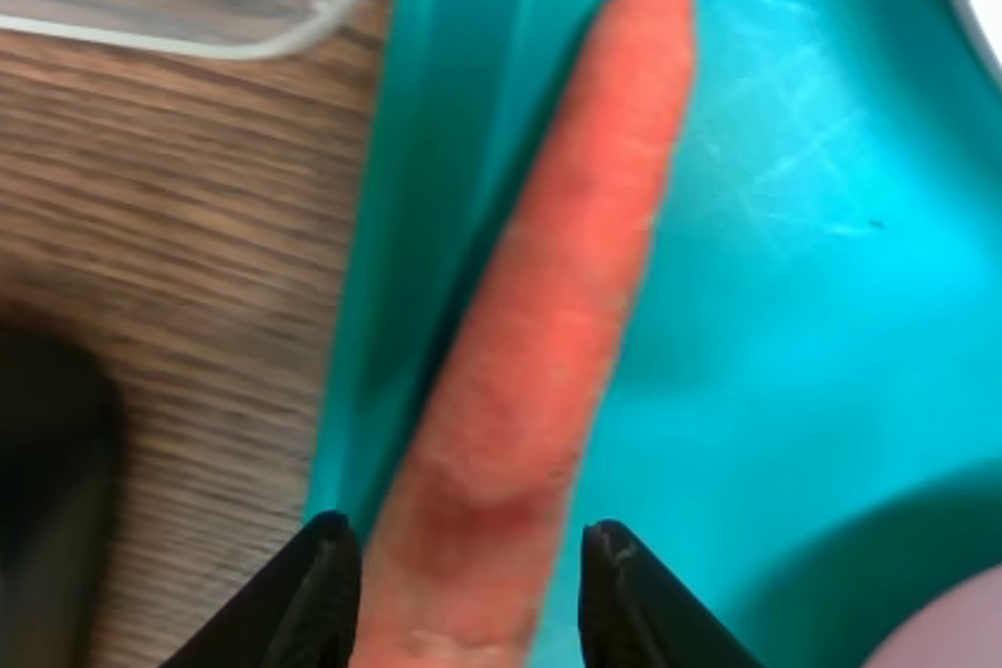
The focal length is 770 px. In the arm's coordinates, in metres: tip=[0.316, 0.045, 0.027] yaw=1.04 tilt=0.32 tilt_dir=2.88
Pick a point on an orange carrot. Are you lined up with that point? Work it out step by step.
Orange carrot: pixel (477, 505)
Going straight down, the gripper lands at: (471, 520)
Offset right in the picture ≈ 0.001 m
Offset up in the picture ≈ 0.002 m
Picture right, in the arm's axes = (cos(yaw), sin(yaw)) = (cos(1.04), sin(1.04)) = (0.506, 0.862)
Picture up, in the arm's axes = (-sin(yaw), cos(yaw)) = (-0.862, 0.506)
Move = offset right * picture right + offset up * picture up = 0.001 * (0.506, 0.862) + 0.002 * (-0.862, 0.506) = (-0.001, 0.002) m
Target = tip + move = (0.316, 0.045) + (-0.001, 0.002) = (0.315, 0.047) m
Distance to move = sqrt((-0.001)^2 + 0.002^2) = 0.002 m
Lined up (within 0.02 m)? 0.002 < 0.02, so yes
